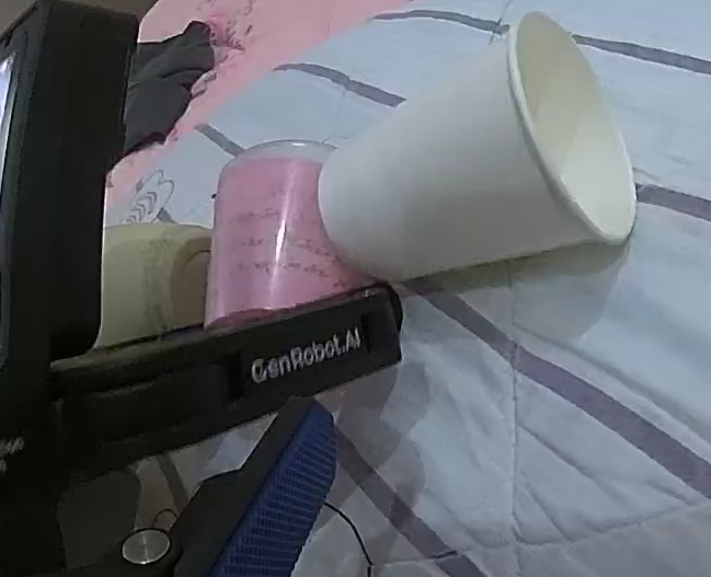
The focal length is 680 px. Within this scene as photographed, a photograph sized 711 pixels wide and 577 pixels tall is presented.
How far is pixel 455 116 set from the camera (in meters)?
0.18

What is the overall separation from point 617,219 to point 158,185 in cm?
34.5

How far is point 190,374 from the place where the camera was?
129 mm

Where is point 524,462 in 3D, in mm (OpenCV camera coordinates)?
(45, 49, 179)

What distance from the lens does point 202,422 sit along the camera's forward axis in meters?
0.13

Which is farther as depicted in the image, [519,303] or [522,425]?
[519,303]

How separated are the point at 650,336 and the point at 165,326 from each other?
0.18 metres

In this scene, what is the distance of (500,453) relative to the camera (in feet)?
0.61

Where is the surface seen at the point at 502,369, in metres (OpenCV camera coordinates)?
(0.044, 0.025, 0.202)

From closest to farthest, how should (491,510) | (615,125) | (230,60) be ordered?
(491,510), (615,125), (230,60)

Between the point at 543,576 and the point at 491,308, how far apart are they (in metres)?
0.09

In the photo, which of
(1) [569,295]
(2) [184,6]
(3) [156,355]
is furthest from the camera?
(2) [184,6]

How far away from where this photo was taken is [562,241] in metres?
0.18

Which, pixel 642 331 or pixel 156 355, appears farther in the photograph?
pixel 642 331

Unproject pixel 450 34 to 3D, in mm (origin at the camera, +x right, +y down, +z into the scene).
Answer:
(47, -136, 342)

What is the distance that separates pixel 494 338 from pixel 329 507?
7.7cm

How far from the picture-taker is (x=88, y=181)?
0.13 metres

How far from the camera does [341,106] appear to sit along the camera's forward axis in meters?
0.37

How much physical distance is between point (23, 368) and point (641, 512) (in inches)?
5.49

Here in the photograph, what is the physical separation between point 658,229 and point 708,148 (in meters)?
0.04

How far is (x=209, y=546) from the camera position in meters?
0.09

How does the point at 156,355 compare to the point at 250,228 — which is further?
the point at 250,228

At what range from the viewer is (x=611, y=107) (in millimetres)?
235
